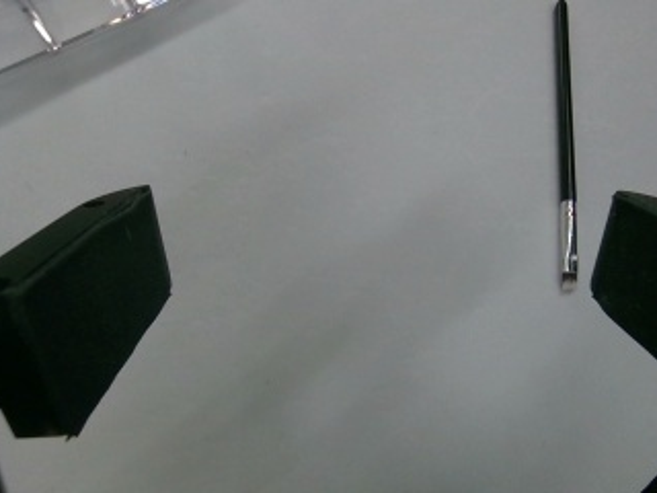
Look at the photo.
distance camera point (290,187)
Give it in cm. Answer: About 18.1 cm.
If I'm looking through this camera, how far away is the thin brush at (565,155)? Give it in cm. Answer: 18.5 cm or so.
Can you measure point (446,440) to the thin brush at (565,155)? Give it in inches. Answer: About 5.0 in.
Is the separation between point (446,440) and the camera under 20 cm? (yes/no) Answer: yes
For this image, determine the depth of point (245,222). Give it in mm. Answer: About 176 mm.
